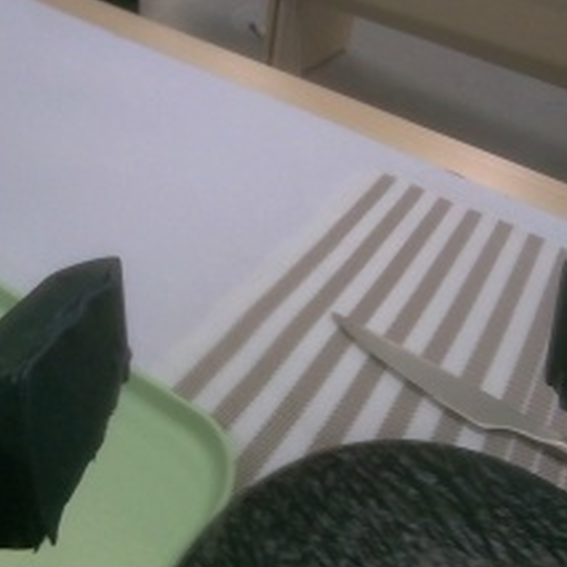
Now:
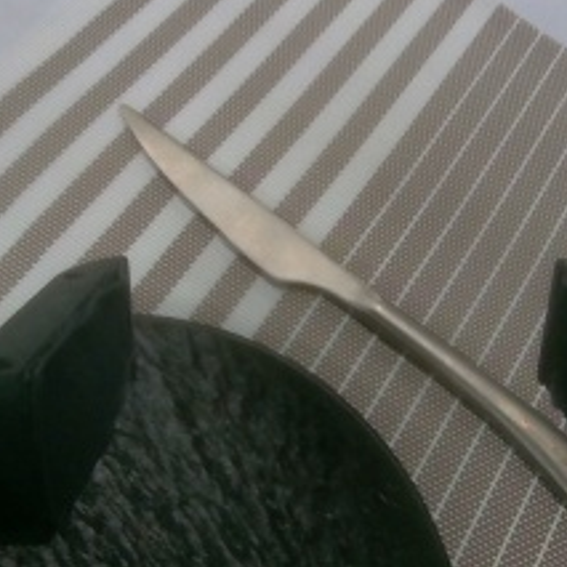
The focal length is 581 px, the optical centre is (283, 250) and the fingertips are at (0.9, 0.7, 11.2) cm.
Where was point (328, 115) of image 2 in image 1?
[474, 316]
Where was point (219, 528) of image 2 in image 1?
out of view
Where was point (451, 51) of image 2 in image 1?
[541, 276]
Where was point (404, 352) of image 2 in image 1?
out of view
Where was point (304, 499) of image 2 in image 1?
out of view
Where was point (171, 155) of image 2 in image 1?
[377, 343]
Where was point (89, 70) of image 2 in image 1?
[303, 292]
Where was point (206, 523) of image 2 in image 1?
out of view
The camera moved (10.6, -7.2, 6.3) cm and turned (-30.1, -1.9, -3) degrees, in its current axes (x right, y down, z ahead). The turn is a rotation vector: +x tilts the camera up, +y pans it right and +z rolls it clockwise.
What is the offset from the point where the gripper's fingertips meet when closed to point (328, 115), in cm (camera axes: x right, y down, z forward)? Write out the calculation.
In image 1: (474, 316)
Lens distortion: small
Without the rotation = (474, 316) rotated by (30.1, 1.9, 3) degrees = (517, 7)
Disparity in x = 517 - 328 = 189 px
Pixels from centre = 517 - 283 = 234 px
Depth = (focal length * move right - pixels from centre * move ahead) / disparity = (581 * 10.6 - 234 * 6.3) / 189 = (6158.6 - 1474.2) / 189 = 4684.4 / 189 = 24.8 cm
Right of the camera = (x - centre x) * depth / focal length = (328 - 283) * 24.8 / 581 = 1.9 cm
Down from the camera = (y - centre y) * depth / focal length = (115 - 250) * 24.8 / 581 = -5.8 cm
From the fingertips = (right, down, depth) - fingertips = (1.9, -5.8, 24.8) - (0.9, 0.7, 11.2) = (1.0, -6.5, 13.6) cm
Would closing now pinch that exact spot? no
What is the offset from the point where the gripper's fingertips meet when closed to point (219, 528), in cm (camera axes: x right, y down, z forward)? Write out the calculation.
In image 1: out of view, so can't triangulate
Depth by eye: about 17.9 cm
Right of the camera = (x - centre x) * depth / focal length = (219 - 283) * 17.9 / 581 = -2.0 cm
Down from the camera = (y - centre y) * depth / focal length = (528 - 250) * 17.9 / 581 = 8.6 cm
From the fingertips = (right, down, depth) - fingertips = (-2.0, 8.6, 17.9) - (0.9, 0.7, 11.2) = (-2.9, 7.9, 6.7) cm
Would closing now pinch that exact spot? no
